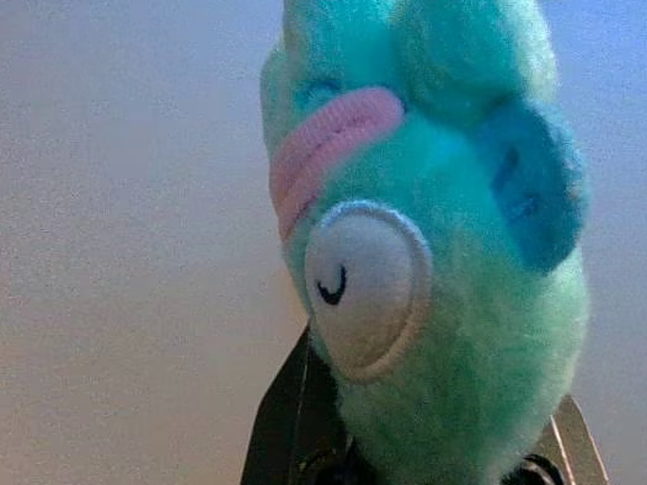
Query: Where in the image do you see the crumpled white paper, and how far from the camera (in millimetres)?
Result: I'd need a view that shows the crumpled white paper, and this one doesn't.
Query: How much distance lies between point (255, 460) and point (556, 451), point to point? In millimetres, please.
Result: Measured in 3D, the distance from point (255, 460) to point (556, 451) is 38mm.
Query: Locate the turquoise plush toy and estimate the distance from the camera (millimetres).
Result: (431, 225), 57mm
